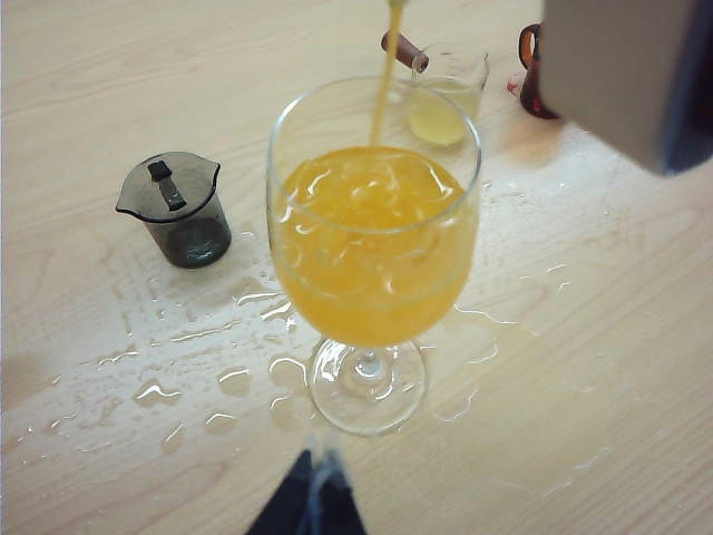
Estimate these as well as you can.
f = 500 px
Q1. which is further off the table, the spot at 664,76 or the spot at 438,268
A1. the spot at 664,76

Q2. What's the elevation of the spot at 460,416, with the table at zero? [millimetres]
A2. 0 millimeters

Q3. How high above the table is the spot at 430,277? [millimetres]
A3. 166 millimeters

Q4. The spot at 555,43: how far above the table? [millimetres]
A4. 266 millimeters

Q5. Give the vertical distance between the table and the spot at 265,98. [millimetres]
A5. 0 millimeters

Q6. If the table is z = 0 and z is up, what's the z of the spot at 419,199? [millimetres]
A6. 166 millimeters

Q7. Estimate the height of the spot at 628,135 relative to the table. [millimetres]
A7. 261 millimeters

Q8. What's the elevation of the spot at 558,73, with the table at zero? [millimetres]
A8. 262 millimeters

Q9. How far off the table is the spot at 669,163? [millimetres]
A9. 259 millimeters

